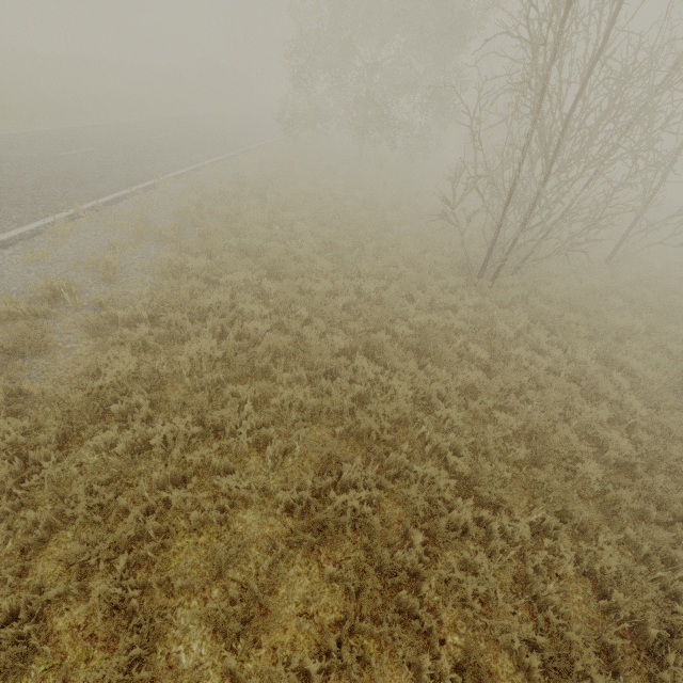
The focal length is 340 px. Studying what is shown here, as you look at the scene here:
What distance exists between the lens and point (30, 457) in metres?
4.19

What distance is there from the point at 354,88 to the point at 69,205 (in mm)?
14589

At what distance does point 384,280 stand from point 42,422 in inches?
310

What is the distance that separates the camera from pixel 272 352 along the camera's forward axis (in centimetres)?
633

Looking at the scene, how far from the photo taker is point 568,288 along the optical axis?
1197 cm

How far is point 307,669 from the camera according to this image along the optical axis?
3.18m

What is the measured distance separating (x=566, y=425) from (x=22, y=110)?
2559cm

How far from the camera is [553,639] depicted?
12.7 feet

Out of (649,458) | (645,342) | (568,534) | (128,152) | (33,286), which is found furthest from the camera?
(128,152)

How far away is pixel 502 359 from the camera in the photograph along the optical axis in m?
7.86

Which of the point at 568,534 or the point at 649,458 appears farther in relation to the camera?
the point at 649,458

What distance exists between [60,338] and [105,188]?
7.67 metres

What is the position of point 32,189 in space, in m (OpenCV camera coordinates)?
(-8.93, -4.39, 9.87)

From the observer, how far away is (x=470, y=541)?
457cm

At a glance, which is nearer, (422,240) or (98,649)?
(98,649)

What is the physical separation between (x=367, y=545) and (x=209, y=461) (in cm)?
234

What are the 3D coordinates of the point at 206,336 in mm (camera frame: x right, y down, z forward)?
(-2352, -84, 5949)

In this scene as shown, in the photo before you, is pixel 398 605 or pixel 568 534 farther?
pixel 568 534

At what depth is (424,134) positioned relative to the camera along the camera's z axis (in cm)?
2038

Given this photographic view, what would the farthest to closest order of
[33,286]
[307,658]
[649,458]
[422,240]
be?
[422,240] > [33,286] > [649,458] > [307,658]

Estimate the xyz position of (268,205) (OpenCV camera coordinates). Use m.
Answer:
(-2.77, -5.16, 12.96)
